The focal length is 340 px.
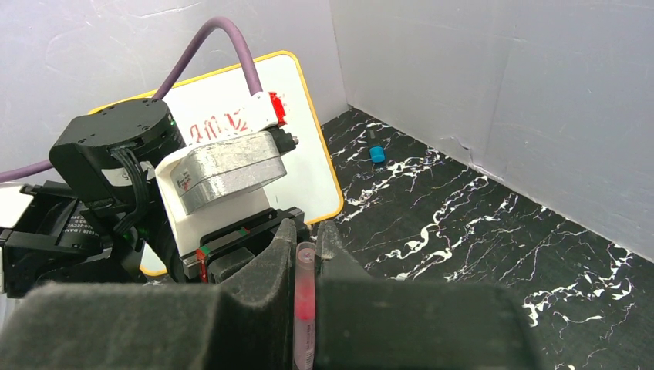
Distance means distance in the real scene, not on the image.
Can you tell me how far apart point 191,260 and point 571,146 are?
49.7 centimetres

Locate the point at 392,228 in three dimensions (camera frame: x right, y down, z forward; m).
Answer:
(0.105, 0.065, 0.546)

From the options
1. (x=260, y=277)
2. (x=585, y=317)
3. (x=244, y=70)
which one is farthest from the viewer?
(x=585, y=317)

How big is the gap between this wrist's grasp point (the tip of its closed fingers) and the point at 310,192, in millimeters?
397

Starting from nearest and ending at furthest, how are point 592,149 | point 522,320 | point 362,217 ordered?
1. point 522,320
2. point 592,149
3. point 362,217

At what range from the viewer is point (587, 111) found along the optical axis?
16.24 inches

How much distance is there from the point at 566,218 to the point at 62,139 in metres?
0.604

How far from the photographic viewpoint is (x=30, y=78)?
0.498 meters

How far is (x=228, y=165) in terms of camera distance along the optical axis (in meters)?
0.144

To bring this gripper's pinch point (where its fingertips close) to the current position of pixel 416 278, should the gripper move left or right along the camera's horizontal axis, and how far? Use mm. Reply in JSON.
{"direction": "right", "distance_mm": 133}

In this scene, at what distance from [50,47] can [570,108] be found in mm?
739

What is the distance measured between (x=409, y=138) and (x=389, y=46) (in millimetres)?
188

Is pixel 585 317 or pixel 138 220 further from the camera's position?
pixel 585 317

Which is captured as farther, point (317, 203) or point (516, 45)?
point (317, 203)

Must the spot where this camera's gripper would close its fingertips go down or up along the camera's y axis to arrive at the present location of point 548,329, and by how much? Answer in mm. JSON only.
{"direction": "down", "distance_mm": 151}

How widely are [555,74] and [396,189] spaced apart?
29.0 cm

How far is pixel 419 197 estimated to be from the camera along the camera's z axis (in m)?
0.583

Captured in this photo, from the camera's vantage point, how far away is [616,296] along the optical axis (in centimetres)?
40.7

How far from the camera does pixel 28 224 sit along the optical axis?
8.81 inches

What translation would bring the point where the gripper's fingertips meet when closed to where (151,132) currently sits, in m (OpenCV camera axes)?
(-0.093, -0.050, 0.040)

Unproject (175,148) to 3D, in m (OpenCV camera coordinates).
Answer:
(-0.095, -0.025, 0.207)

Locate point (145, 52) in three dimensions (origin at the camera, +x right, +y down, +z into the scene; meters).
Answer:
(-0.311, -0.233, 0.565)

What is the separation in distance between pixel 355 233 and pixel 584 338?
317 mm

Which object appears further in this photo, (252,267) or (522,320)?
(252,267)

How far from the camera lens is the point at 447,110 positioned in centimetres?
60.4

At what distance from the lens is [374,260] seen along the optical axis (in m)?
0.508

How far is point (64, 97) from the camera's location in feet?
1.745
